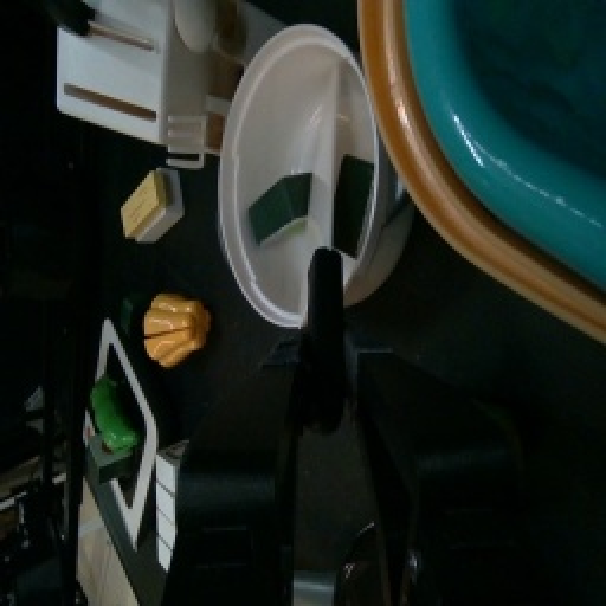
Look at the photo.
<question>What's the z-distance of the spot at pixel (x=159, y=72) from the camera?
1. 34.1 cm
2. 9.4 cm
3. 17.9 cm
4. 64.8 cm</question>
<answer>3. 17.9 cm</answer>
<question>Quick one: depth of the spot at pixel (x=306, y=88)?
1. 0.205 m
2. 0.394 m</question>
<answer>1. 0.205 m</answer>
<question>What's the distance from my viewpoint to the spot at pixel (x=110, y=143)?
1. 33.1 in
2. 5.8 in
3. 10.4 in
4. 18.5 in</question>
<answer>4. 18.5 in</answer>
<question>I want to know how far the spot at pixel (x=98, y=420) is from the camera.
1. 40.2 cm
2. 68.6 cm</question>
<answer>1. 40.2 cm</answer>
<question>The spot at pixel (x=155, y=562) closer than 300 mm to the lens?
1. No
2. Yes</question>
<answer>1. No</answer>
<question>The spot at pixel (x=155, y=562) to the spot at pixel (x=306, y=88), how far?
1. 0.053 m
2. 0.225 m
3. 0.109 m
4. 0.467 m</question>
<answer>4. 0.467 m</answer>
